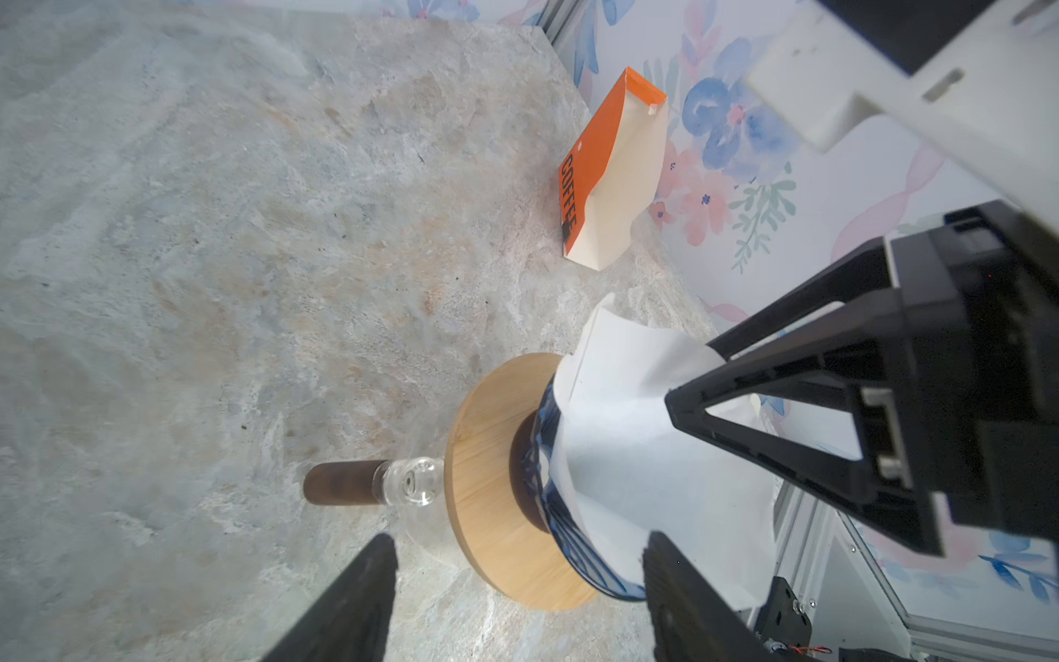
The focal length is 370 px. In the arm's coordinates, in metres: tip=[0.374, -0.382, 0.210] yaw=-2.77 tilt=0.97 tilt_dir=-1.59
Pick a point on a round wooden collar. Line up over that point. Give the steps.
Round wooden collar: pixel (492, 457)
Going straight down, the gripper lands at: (376, 526)
Gap right in the picture ≈ 0.028 m
Gap up in the picture ≈ 0.031 m
Picture right, in the arm's axes = (cos(yaw), sin(yaw)) = (cos(-2.77), sin(-2.77)) = (-0.932, -0.363)
Picture up, in the arm's axes = (-sin(yaw), cos(yaw)) = (0.363, -0.932)
Move = gap right · picture right + gap up · picture up = 0.028 · (-0.932, -0.363) + 0.031 · (0.363, -0.932) = (-0.015, -0.039) m
Target = tip + move = (0.374, -0.382) + (-0.015, -0.039) = (0.359, -0.421) m
Distance to move = √((-0.015)² + (-0.039)²) = 0.042 m
Lined up before the move (within 0.02 m)? 0.042 ≥ 0.02, so no
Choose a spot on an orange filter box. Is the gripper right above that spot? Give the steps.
Orange filter box: pixel (613, 171)
Going straight down, the gripper lands at: (376, 526)
Gap right in the picture ≈ 0.163 m
Gap up in the picture ≈ 0.292 m
Picture right, in the arm's axes = (cos(yaw), sin(yaw)) = (cos(-2.77), sin(-2.77)) = (-0.932, -0.363)
Picture up, in the arm's axes = (-sin(yaw), cos(yaw)) = (0.363, -0.932)
Move = gap right · picture right + gap up · picture up = 0.163 · (-0.932, -0.363) + 0.292 · (0.363, -0.932) = (-0.046, -0.331) m
Target = tip + move = (0.374, -0.382) + (-0.046, -0.331) = (0.328, -0.713) m
Distance to move = √((-0.046)² + (-0.331)²) = 0.334 m
Lined up (within 0.02 m)? 0.334 ≥ 0.02, so no
